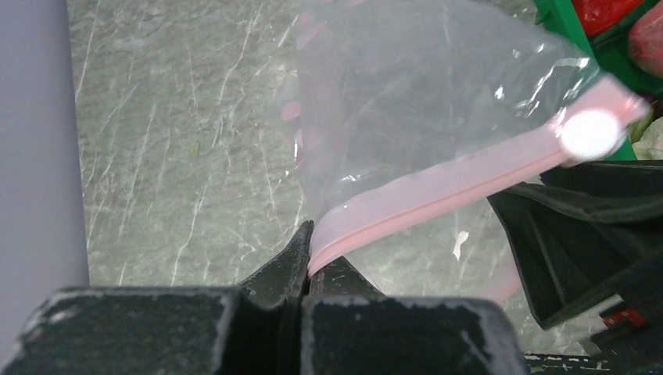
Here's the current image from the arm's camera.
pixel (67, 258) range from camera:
0.47 metres
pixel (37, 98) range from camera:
0.45 metres
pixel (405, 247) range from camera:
0.38 metres
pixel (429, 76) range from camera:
0.37 metres
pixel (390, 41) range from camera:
0.38 metres
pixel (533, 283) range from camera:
0.16 metres
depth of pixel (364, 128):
0.38 metres
